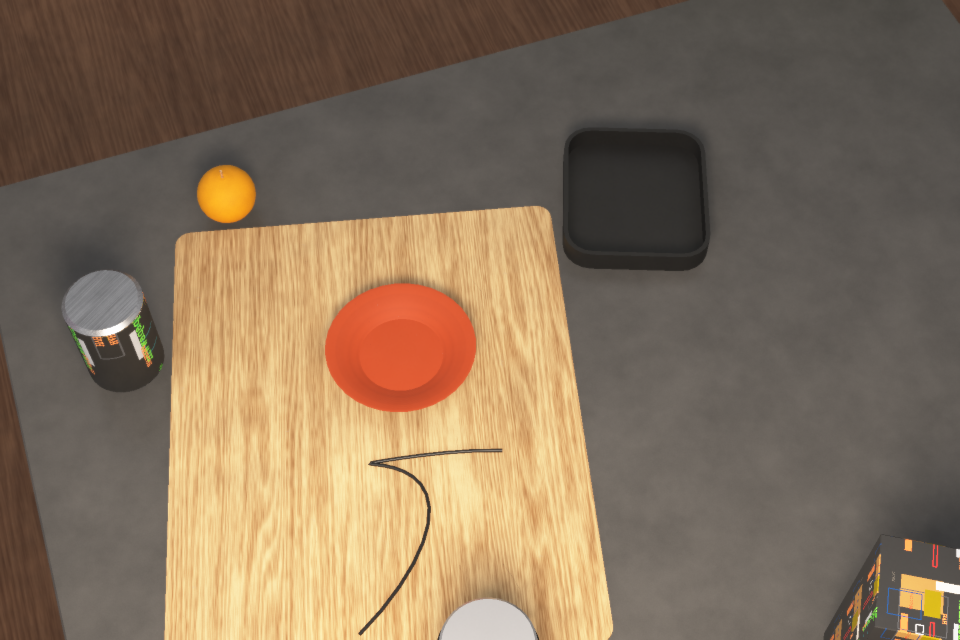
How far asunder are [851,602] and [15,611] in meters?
1.48

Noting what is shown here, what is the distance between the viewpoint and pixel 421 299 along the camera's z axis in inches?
55.03

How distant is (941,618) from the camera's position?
1.01 metres

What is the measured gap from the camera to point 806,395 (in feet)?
4.45

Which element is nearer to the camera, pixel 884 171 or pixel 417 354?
pixel 417 354

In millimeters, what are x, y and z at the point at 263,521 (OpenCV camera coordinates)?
(-197, 184, 1285)

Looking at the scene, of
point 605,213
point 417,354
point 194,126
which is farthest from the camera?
point 194,126

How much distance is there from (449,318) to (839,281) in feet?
1.31

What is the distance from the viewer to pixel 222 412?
53.00 inches

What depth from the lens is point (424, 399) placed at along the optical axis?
1335 millimetres

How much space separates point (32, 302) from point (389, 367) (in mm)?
371

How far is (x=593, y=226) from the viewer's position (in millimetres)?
1463

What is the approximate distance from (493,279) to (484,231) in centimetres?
6.1

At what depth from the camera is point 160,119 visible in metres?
2.71

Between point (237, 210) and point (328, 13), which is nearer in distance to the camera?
point (237, 210)

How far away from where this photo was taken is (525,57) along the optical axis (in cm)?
159.5

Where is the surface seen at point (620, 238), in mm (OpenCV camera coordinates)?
(145, -84, 1455)
